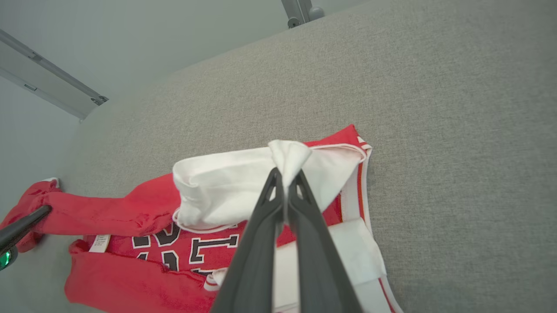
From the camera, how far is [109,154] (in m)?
0.396

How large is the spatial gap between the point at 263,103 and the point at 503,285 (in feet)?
0.902

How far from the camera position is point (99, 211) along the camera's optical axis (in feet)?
0.817

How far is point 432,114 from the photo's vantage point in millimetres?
196

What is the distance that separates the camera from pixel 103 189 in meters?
0.353

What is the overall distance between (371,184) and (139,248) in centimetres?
28.1

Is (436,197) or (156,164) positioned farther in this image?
(156,164)

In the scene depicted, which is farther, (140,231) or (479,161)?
(140,231)

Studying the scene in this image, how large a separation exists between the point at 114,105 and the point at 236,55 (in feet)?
1.147

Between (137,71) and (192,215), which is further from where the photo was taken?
(137,71)

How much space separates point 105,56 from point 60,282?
817 millimetres

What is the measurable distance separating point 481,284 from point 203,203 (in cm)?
19.3

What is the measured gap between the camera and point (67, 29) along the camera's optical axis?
2.304 ft

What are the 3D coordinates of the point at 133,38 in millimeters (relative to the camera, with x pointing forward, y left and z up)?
(721, 496, 401)

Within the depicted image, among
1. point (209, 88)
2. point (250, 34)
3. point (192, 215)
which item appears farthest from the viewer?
point (250, 34)

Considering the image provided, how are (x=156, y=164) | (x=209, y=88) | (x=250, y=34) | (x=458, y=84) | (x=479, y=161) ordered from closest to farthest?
1. (x=479, y=161)
2. (x=458, y=84)
3. (x=156, y=164)
4. (x=209, y=88)
5. (x=250, y=34)

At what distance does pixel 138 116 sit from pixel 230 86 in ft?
0.723

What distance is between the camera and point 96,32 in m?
0.707

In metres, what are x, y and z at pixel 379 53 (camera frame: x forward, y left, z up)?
(0.254, -0.121, 0.122)

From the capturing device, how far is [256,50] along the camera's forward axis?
37.3cm

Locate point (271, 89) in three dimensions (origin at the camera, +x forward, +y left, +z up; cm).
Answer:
(29.3, 0.8, 9.0)

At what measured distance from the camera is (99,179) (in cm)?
37.2

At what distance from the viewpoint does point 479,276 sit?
5.43 inches
